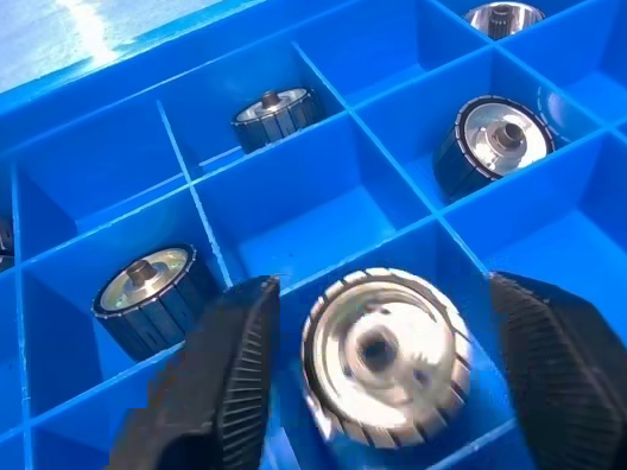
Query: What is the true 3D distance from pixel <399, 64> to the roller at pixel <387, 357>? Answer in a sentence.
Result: The straight-line distance between pixel <399, 64> and the roller at pixel <387, 357> is 0.134 m.
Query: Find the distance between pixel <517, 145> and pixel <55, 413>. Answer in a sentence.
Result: The actual distance between pixel <517, 145> and pixel <55, 413> is close to 0.147 m.
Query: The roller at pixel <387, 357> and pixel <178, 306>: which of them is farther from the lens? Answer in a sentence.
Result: Of the roller at pixel <387, 357> and pixel <178, 306>, the more distant from the viewpoint is pixel <178, 306>.
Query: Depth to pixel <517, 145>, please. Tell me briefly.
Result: The camera is separated from pixel <517, 145> by 0.146 m.
